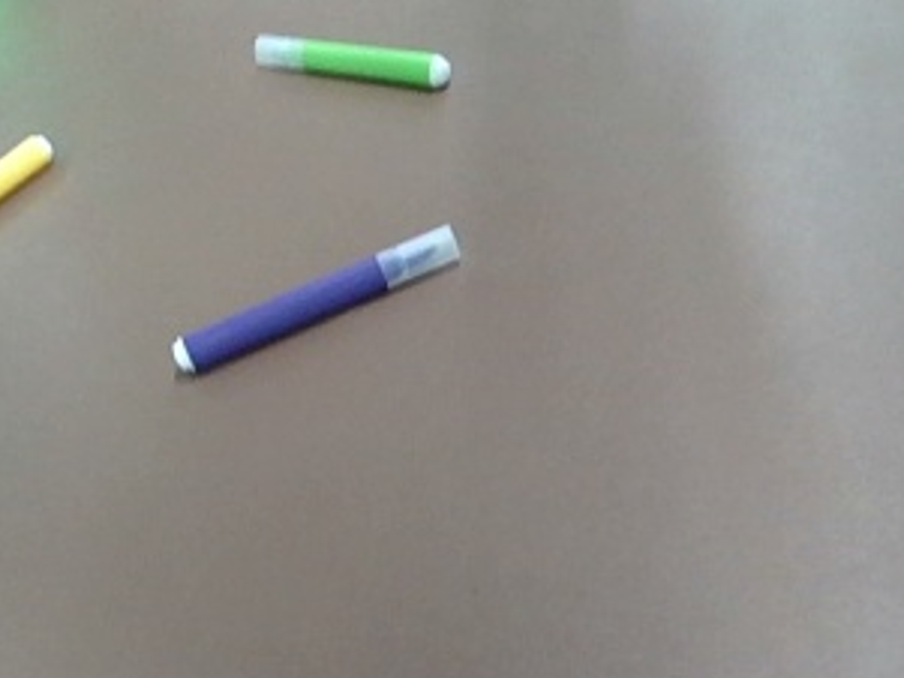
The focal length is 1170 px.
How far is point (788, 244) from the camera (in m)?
0.47
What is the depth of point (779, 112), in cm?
53.0
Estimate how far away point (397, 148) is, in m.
0.58
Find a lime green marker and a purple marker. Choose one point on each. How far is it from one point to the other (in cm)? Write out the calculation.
Lime green marker: pixel (292, 55), depth ≈ 65.7 cm
Purple marker: pixel (427, 253), depth ≈ 50.8 cm
Difference across the image ≈ 16.7 cm
Depth difference = 65.7 − 50.8 = 14.9 cm
Total distance = √(difference across the image² + depth difference²) = √(16.7² + 14.9²) = 22.4 cm
